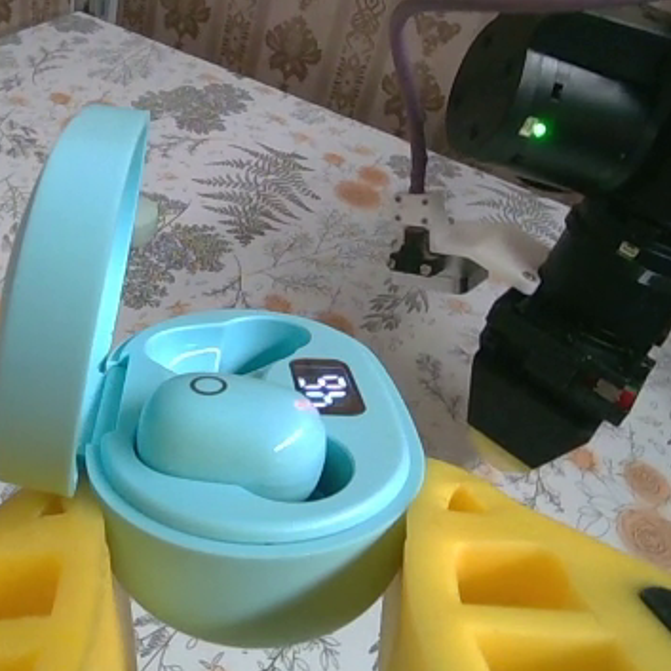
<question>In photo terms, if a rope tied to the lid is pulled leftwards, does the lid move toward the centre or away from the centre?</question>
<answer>away from the centre</answer>
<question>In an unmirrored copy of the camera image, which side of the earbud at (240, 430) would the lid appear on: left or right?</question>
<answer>left</answer>
